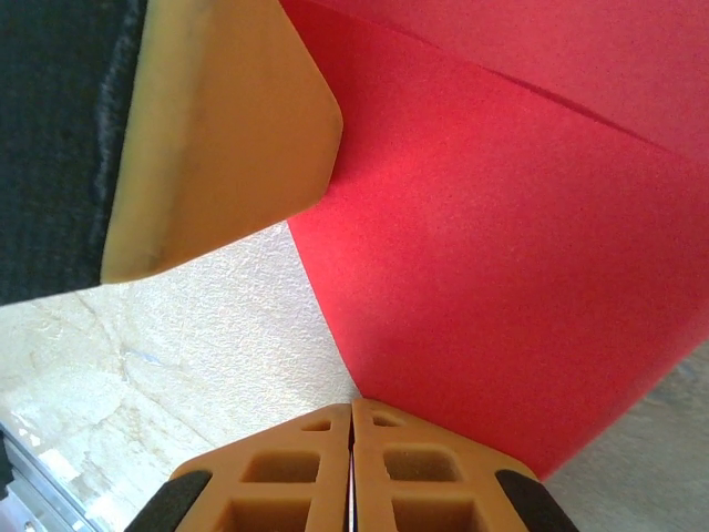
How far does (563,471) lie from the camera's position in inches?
2.84

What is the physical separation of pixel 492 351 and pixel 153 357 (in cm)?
10.4

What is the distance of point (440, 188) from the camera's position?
65 millimetres

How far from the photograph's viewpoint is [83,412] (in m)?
0.18

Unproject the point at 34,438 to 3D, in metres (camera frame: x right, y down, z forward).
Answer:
(-0.168, 0.093, 0.229)

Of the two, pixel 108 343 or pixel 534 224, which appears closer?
pixel 534 224

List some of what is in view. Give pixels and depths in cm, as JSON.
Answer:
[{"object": "red paper", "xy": [499, 277], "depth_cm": 6.5}]

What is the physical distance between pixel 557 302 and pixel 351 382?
0.04 meters

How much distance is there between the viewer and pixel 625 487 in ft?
0.22

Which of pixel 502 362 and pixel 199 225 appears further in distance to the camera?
pixel 502 362

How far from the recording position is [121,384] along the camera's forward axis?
0.15m

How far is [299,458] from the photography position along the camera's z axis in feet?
0.24

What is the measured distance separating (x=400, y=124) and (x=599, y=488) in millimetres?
66

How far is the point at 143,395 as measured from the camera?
0.14 m

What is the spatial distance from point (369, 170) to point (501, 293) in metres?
0.03

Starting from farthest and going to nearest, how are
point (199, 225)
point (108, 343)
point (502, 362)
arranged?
point (108, 343), point (502, 362), point (199, 225)

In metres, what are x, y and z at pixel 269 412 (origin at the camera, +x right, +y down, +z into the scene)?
(-0.021, 0.038, 0.109)

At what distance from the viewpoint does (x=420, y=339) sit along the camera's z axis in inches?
3.00
